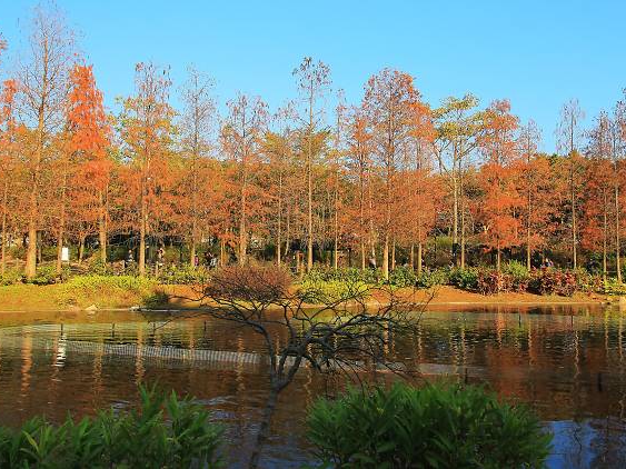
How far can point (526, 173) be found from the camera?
44974 mm

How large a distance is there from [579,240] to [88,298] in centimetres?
3441

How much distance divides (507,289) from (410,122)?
1174 centimetres

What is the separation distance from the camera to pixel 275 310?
101 feet

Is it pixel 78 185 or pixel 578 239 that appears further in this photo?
pixel 578 239

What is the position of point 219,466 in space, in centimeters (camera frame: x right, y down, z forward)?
(-85, 212, 600)

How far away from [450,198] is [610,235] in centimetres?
1359

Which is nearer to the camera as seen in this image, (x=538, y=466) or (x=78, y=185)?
(x=538, y=466)

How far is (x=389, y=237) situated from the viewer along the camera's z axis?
39.9 m

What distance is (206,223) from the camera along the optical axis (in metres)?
41.9

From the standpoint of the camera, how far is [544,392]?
502 inches

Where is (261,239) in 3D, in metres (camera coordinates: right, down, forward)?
(-4.09, 0.40, 52.45)

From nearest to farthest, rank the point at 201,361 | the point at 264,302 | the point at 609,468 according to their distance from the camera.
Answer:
1. the point at 264,302
2. the point at 609,468
3. the point at 201,361

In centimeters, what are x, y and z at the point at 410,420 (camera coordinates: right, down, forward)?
(91, 172, 602)

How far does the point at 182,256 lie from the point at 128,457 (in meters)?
52.1

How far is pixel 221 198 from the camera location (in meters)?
44.3

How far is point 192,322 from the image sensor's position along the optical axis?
2641 cm

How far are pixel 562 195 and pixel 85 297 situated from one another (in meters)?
33.5

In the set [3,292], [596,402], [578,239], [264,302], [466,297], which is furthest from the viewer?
[578,239]

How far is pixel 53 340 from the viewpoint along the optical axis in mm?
19742

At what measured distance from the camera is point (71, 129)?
1413 inches

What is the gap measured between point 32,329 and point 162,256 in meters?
34.2

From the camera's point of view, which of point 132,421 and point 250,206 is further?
point 250,206
